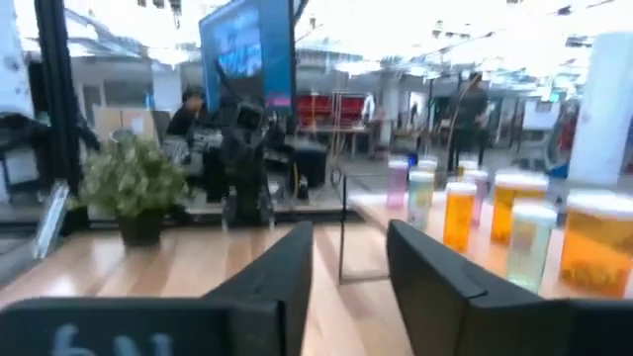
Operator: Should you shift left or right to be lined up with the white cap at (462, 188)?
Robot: Right
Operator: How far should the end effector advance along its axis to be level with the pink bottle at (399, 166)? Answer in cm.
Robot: 31.5 cm
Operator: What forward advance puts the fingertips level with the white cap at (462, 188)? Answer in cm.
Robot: 17.9 cm
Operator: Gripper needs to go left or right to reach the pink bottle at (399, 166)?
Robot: Right
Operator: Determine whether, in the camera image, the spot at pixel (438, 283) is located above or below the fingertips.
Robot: Below
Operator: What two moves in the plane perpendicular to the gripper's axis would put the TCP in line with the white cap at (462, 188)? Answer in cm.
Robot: 12.0 cm to the right and 5.6 cm down
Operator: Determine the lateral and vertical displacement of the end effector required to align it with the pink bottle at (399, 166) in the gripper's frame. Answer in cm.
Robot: 9.5 cm to the right and 8.1 cm down
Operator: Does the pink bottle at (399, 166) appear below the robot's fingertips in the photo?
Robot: No
